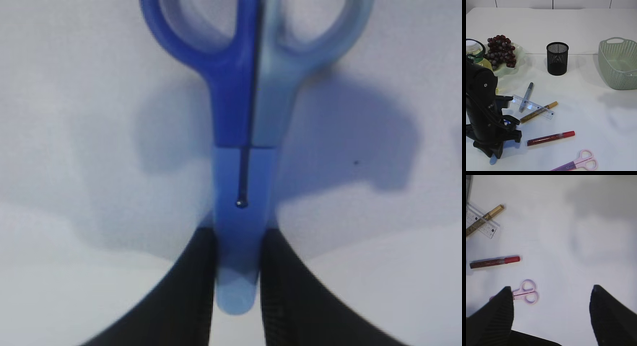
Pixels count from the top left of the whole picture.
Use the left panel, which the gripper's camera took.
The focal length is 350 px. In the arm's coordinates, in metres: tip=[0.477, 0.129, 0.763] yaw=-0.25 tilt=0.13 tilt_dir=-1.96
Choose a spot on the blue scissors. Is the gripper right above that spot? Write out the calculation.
Blue scissors: pixel (246, 145)
Where the gripper would land: (238, 254)
Offset right in the picture: about 0.001 m
Offset up in the picture: about 0.045 m
Picture right, in the arm's axes = (cos(yaw), sin(yaw)) = (cos(-0.25), sin(-0.25)) = (0.969, -0.247)
Picture up, in the arm's axes = (-sin(yaw), cos(yaw)) = (0.247, 0.969)
Move = offset right * picture right + offset up * picture up = 0.001 * (0.969, -0.247) + 0.045 * (0.247, 0.969) = (0.012, 0.043) m
New position = tip + move = (0.477, 0.129) + (0.012, 0.043) = (0.489, 0.172) m
Distance to move = sqrt(0.012^2 + 0.043^2) = 0.045 m
Lined up (within 0.02 m)? 0.045 >= 0.02, so no
